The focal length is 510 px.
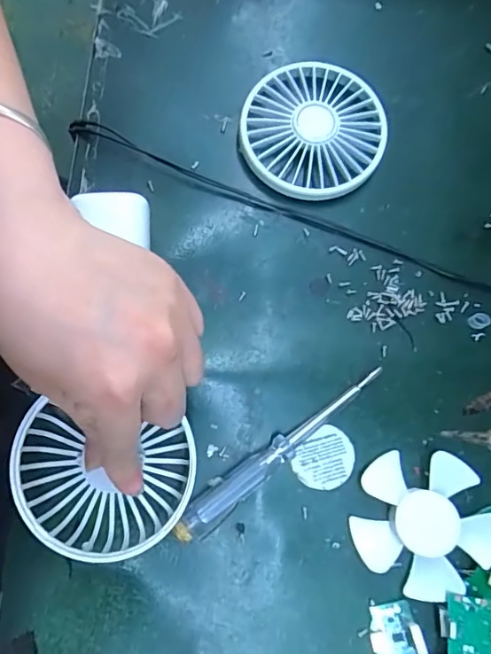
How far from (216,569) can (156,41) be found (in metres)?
0.323

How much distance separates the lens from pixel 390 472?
11.17 inches

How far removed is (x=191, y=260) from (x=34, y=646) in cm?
22.2

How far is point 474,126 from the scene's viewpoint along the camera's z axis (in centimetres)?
33.8

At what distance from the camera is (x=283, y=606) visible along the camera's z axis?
271mm

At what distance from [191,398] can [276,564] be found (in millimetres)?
97

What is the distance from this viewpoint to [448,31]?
0.345 m

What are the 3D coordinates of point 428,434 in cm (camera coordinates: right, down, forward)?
(9.8, 5.9, 29.1)

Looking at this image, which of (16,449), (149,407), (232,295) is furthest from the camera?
(232,295)

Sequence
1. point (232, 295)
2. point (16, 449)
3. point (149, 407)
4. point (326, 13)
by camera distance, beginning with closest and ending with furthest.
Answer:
1. point (149, 407)
2. point (16, 449)
3. point (232, 295)
4. point (326, 13)

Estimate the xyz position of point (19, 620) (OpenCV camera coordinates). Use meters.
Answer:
(-0.118, 0.153, 0.257)

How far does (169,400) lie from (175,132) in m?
0.176

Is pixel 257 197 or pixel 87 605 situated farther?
pixel 257 197

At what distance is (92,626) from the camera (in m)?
0.260

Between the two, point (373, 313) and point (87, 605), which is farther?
point (373, 313)

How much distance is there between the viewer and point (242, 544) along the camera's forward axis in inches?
10.79

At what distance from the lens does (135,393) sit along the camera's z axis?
203 mm

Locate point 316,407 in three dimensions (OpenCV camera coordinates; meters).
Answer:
(0.038, 0.044, 0.285)

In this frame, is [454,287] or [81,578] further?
[454,287]

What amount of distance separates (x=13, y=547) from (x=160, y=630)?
0.088 metres

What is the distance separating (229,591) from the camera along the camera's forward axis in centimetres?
26.9

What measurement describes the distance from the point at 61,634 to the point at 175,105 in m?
0.309

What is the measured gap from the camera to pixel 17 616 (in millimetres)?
257
